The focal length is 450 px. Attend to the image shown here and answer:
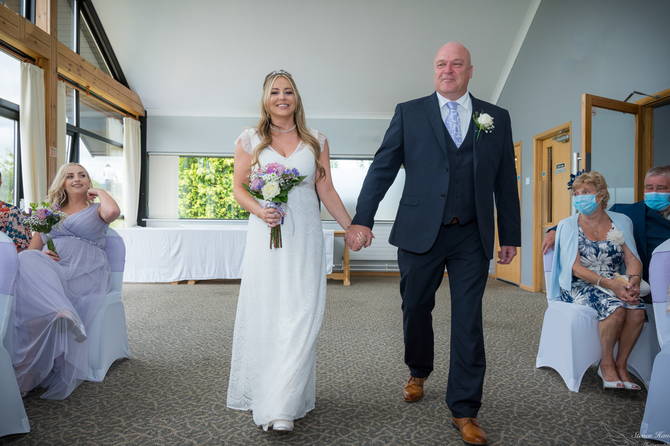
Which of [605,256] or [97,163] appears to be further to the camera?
[97,163]

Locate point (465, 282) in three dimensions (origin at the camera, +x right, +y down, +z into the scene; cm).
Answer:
(54, 24, 187)

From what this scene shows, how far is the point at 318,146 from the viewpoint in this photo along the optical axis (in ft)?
6.88

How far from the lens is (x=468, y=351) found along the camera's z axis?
1.82 metres

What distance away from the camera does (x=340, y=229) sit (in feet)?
25.2

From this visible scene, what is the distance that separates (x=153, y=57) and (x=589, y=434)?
747 cm

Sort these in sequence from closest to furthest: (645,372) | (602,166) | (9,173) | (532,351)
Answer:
(645,372) → (532,351) → (602,166) → (9,173)

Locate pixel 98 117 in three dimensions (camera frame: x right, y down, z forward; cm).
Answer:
(-365, -163, 699)

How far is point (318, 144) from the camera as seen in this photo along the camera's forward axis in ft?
6.91

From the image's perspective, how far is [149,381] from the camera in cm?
258

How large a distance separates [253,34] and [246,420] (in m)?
6.08

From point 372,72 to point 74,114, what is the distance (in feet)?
14.7

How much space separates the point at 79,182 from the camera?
115 inches

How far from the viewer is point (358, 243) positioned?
197 cm

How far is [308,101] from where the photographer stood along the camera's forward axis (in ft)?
25.9

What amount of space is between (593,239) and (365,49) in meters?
5.25

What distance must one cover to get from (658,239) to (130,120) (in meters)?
7.45

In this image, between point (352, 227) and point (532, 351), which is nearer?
point (352, 227)

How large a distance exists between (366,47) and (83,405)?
6210 millimetres

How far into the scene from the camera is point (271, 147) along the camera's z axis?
2056 mm

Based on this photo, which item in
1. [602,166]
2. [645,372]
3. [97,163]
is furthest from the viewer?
[97,163]

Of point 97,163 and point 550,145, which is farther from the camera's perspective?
point 97,163

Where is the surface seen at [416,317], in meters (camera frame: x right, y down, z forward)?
(0.37, 0.43, 2.05)
